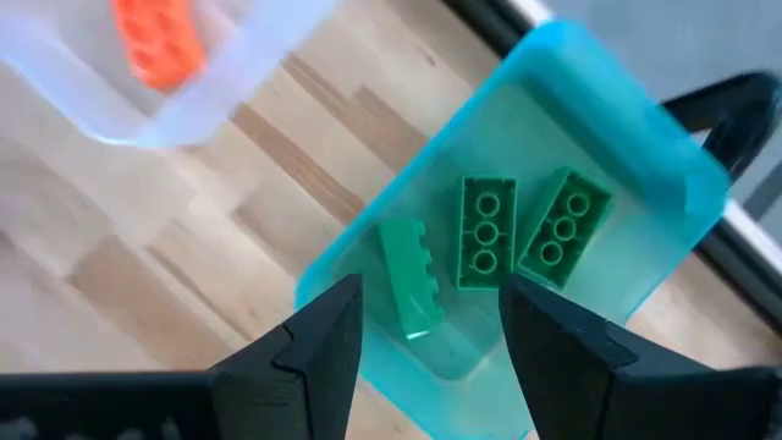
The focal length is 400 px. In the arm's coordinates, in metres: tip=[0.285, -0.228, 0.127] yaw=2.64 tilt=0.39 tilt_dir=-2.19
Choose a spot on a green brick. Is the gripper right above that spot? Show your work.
Green brick: pixel (408, 257)
Spot straight below the gripper: (410, 260)
Offset right in the picture ≈ -0.001 m
Offset up in the picture ≈ 0.002 m
Picture right, in the arm's axes = (cos(yaw), sin(yaw)) = (cos(2.64), sin(2.64)) = (-0.877, 0.481)
Picture up, in the arm's axes = (-sin(yaw), cos(yaw)) = (-0.481, -0.877)
Move = offset right × picture right + offset up × picture up = -0.001 × (-0.877, 0.481) + 0.002 × (-0.481, -0.877) = (0.000, -0.002) m
Target = tip + move = (0.285, -0.228) + (0.000, -0.002) = (0.285, -0.230) m
Length of the move = √(0.000² + (-0.002)²) = 0.002 m
Lined up (within 0.02 m)? 0.002 < 0.02, so yes
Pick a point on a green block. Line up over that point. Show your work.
Green block: pixel (486, 219)
Spot straight below the gripper: (410, 260)
Offset right in the picture ≈ 0.044 m
Offset up in the picture ≈ 0.022 m
Picture right, in the arm's axes = (cos(yaw), sin(yaw)) = (cos(2.64), sin(2.64)) = (-0.877, 0.481)
Picture up, in the arm's axes = (-sin(yaw), cos(yaw)) = (-0.481, -0.877)
Move = offset right × picture right + offset up × picture up = 0.044 × (-0.877, 0.481) + 0.022 × (-0.481, -0.877) = (-0.049, 0.002) m
Target = tip + move = (0.285, -0.228) + (-0.049, 0.002) = (0.236, -0.226) m
Length of the move = √((-0.049)² + 0.002²) = 0.049 m
Lined up before moving (within 0.02 m)? 0.049 ≥ 0.02, so no
